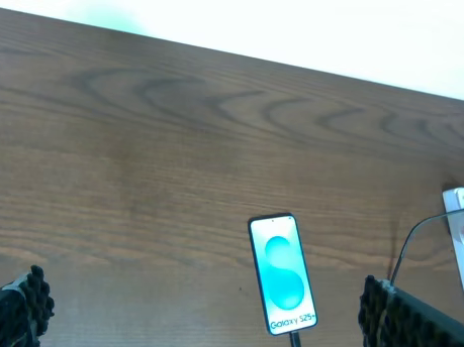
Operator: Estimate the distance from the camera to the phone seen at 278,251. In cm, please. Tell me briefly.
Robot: 47.1 cm.
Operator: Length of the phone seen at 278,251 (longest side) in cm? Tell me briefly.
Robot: I make the phone seen at 278,251 about 16.0 cm.
